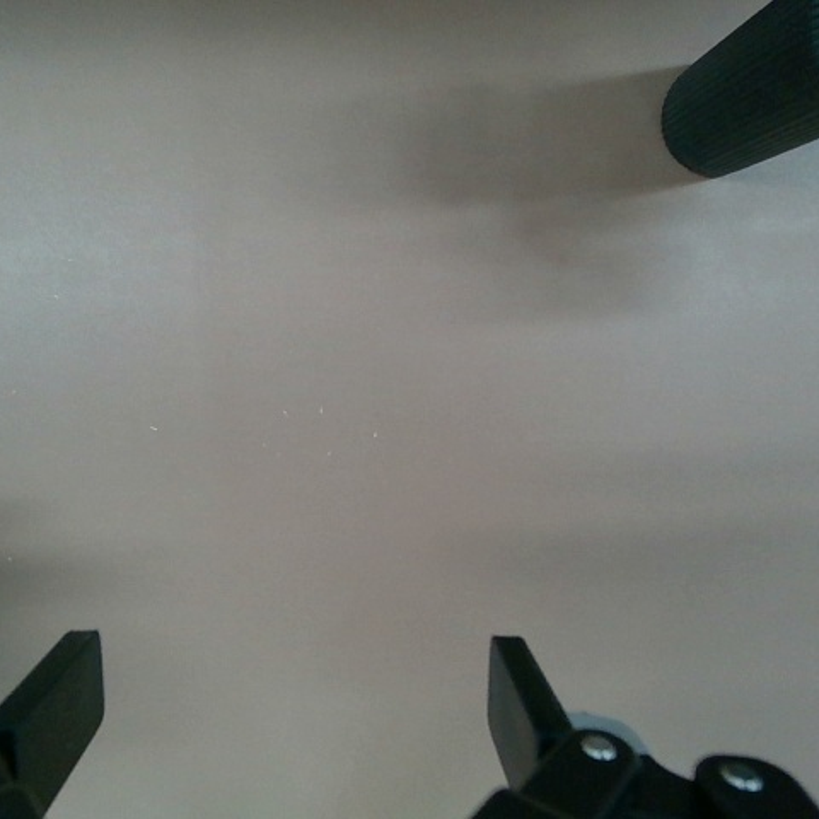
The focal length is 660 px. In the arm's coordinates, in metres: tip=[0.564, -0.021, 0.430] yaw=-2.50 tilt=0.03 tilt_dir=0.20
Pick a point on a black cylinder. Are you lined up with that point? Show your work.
Black cylinder: pixel (797, 75)
Going straight down, the gripper lands at: (343, 429)
Error right in the picture ≈ 0.280 m
Error up in the picture ≈ 0.234 m
Picture right, in the arm's axes = (cos(yaw), sin(yaw)) = (cos(-2.50), sin(-2.50)) = (-0.801, -0.598)
Picture up, in the arm's axes = (-sin(yaw), cos(yaw)) = (0.598, -0.801)
Move = error right × picture right + error up × picture up = 0.280 × (-0.801, -0.598) + 0.234 × (0.598, -0.801) = (-0.084, -0.355) m
Goal = tip + move = (0.564, -0.021) + (-0.084, -0.355) = (0.480, -0.376) m
Length of the move = √((-0.084)² + (-0.355)²) = 0.365 m
Lined up (within 0.02 m)? 0.365 ≥ 0.02, so no
